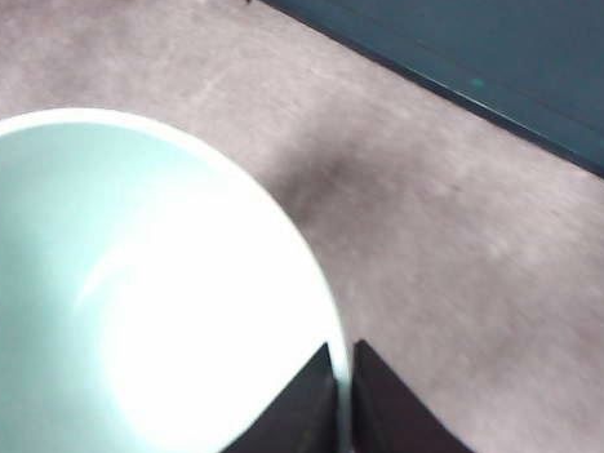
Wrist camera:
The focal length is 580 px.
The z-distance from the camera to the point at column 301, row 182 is 22 cm.
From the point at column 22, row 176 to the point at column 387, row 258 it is 12 cm.
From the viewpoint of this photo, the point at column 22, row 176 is 14 cm away.
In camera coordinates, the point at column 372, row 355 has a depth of 11 cm.
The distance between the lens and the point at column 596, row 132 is 19 cm.
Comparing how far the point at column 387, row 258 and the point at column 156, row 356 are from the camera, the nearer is the point at column 156, row 356.
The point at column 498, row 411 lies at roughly 19 cm from the camera.
